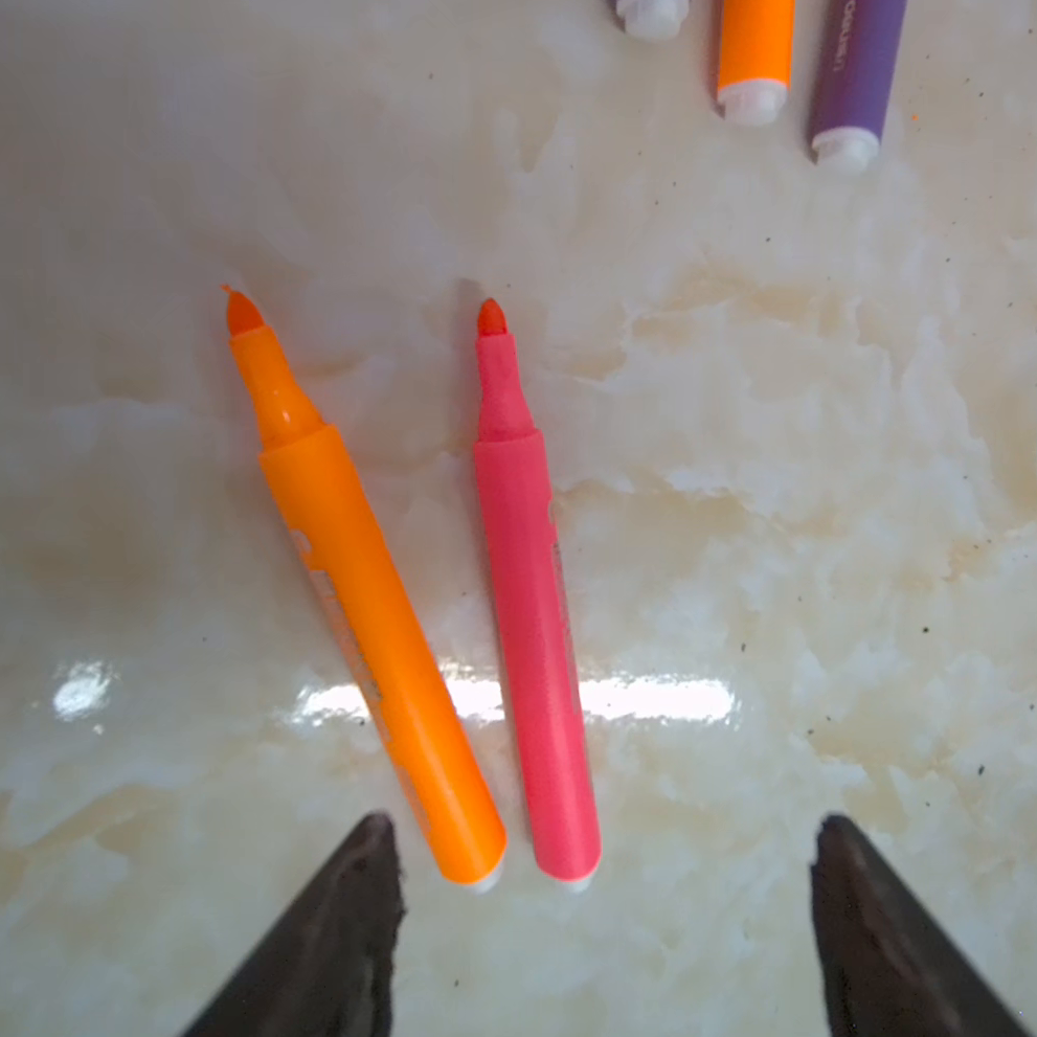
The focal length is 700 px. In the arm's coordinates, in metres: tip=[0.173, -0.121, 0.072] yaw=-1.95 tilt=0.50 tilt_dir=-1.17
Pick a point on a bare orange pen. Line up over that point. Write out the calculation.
Bare orange pen: pixel (370, 610)
Where the gripper would land: (479, 661)
Error right in the image ≈ -0.023 m
Error up in the image ≈ 0.018 m
Image right, in the arm's axes = (cos(yaw), sin(yaw)) = (cos(-1.95), sin(-1.95)) = (-0.370, -0.929)
Image up, in the arm's axes = (-sin(yaw), cos(yaw)) = (0.929, -0.370)
Move = error right × image right + error up × image up = -0.023 × (-0.370, -0.929) + 0.018 × (0.929, -0.370) = (0.025, 0.015) m
New position = tip + move = (0.173, -0.121) + (0.025, 0.015) = (0.198, -0.106) m
Distance to move = √(0.025² + 0.015²) = 0.029 m
Lined up before moving (within 0.02 m)? 0.029 ≥ 0.02, so no
